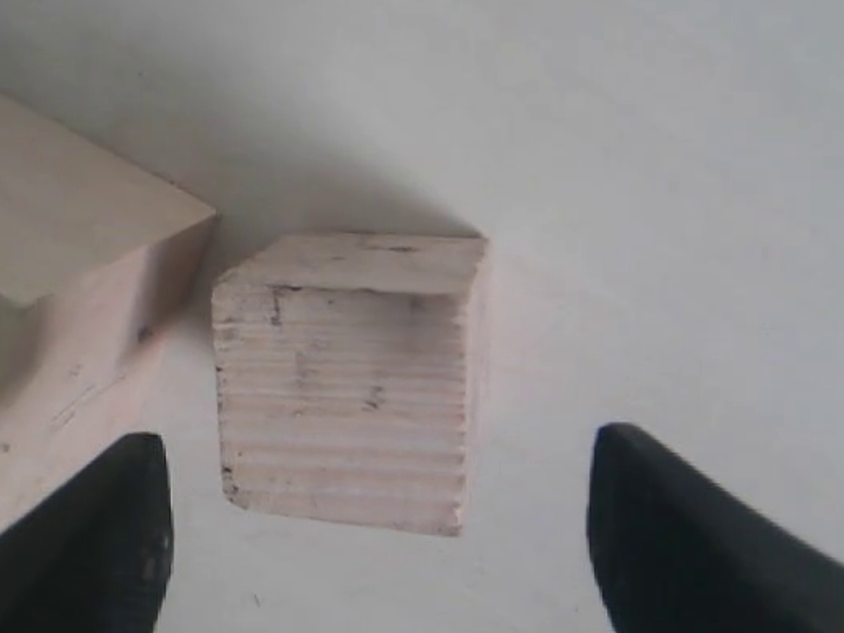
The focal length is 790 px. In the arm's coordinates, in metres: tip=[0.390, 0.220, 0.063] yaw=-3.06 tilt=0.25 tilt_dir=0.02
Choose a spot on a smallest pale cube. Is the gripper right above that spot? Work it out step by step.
Smallest pale cube: pixel (348, 334)
Going straight down, the gripper lands at: (416, 390)
Error right in the picture: about -0.014 m
Error up in the picture: about 0.009 m
Picture right, in the arm's axes = (cos(yaw), sin(yaw)) = (cos(-3.06), sin(-3.06)) = (-0.997, -0.082)
Picture up, in the arm's axes = (-sin(yaw), cos(yaw)) = (0.082, -0.997)
Move = error right * picture right + error up * picture up = -0.014 * (-0.997, -0.082) + 0.009 * (0.082, -0.997) = (0.015, -0.008) m
Goal = tip + move = (0.390, 0.220) + (0.015, -0.008) = (0.405, 0.212) m
Length of the move = sqrt(0.015^2 + (-0.008)^2) = 0.017 m
Lined up (within 0.02 m)? 0.017 < 0.02, so yes
